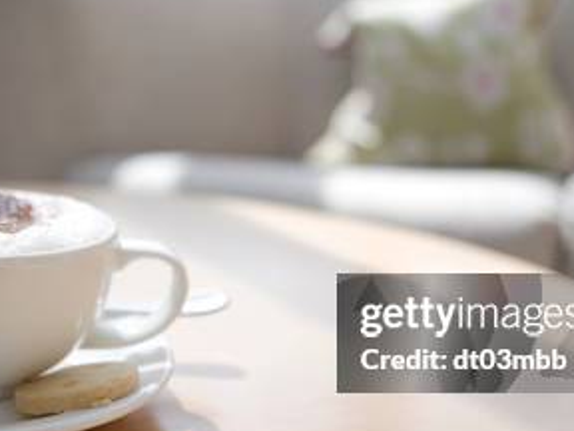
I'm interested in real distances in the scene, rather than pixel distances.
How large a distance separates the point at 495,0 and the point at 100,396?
157 cm

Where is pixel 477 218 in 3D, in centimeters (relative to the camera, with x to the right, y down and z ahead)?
(27, 0, 160)

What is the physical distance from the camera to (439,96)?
1.90 meters

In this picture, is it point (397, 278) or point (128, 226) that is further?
point (128, 226)

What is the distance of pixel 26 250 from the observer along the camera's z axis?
520mm

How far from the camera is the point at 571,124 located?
6.82 feet

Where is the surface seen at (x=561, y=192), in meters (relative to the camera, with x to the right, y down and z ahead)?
(0.43, -0.04, 1.76)

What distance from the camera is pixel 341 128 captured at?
6.40 ft

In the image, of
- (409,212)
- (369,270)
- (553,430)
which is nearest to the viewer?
(553,430)

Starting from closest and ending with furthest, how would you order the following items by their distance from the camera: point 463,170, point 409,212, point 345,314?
point 345,314, point 409,212, point 463,170

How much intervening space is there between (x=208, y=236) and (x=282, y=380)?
335mm

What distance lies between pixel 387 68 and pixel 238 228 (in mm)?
967

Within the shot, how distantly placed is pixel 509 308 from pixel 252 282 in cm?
26

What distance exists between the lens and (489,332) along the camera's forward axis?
2.10ft

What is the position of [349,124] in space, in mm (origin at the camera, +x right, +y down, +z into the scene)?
(110, -160, 1935)

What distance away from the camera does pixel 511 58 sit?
1.96 meters

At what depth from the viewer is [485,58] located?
194cm

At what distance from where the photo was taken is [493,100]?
1931mm

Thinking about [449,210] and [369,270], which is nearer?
[369,270]

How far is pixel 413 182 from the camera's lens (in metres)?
1.72

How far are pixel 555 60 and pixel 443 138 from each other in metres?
0.38

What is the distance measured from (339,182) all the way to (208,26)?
493mm

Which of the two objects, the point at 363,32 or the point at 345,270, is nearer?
the point at 345,270
